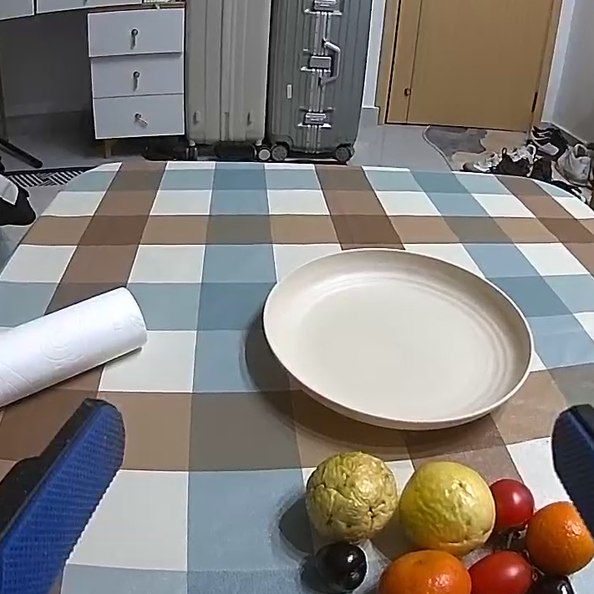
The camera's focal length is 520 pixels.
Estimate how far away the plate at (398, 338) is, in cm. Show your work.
Physical size ~ 23.2 cm
Opposite edges: (264, 310), (529, 368)
Apparent size = sqrt((529 - 264)**2 + (368 - 310)**2) = 271 px
Depth = focal length * physical size / apparent size = 520 * 23.2 / 271 = 44.5 cm
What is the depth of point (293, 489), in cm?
31.6
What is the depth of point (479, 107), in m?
3.024
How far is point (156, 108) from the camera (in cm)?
204.4
